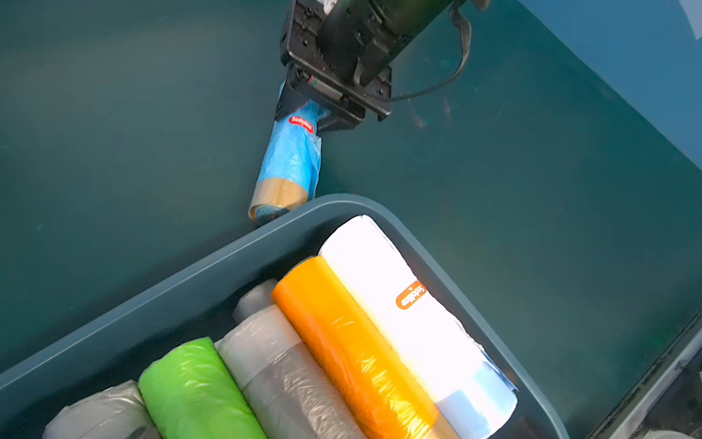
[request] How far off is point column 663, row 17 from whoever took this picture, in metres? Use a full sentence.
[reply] The estimated depth of point column 663, row 17 from the camera is 0.480 metres.
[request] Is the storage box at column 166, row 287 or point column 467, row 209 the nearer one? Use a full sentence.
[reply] Between the storage box at column 166, row 287 and point column 467, row 209, the one more in the foreground is the storage box at column 166, row 287.
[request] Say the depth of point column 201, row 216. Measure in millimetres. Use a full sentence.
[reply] The estimated depth of point column 201, row 216 from the camera is 302 millimetres.
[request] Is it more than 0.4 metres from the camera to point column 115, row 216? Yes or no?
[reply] No
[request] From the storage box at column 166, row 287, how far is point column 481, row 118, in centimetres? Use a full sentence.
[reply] Taking depth into account, the storage box at column 166, row 287 and point column 481, row 118 are 40.0 centimetres apart.
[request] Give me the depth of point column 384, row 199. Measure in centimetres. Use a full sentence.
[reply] The z-distance from the camera to point column 384, row 199 is 35.7 centimetres.
